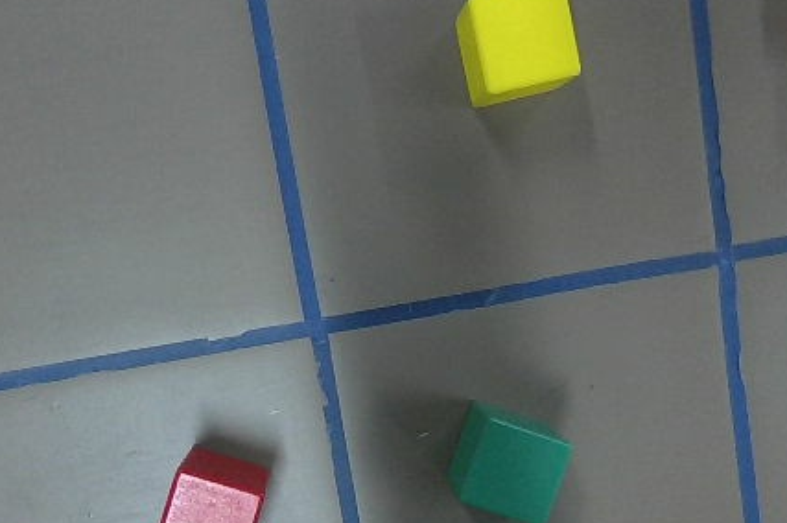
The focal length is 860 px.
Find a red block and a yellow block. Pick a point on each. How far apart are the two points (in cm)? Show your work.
Red block: at (218, 488), depth ≈ 45.4 cm
Yellow block: at (516, 35), depth ≈ 42.3 cm
Gap across the image ≈ 27.4 cm
Depth gap = 45.4 - 42.3 = 3.1 cm
Straight-line distance = √(gap across the image² + depth gap²) = √(27.4² + 3.1²) = 27.6 cm
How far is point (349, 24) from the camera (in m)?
0.47
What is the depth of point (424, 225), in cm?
48.6
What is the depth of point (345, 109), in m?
0.47
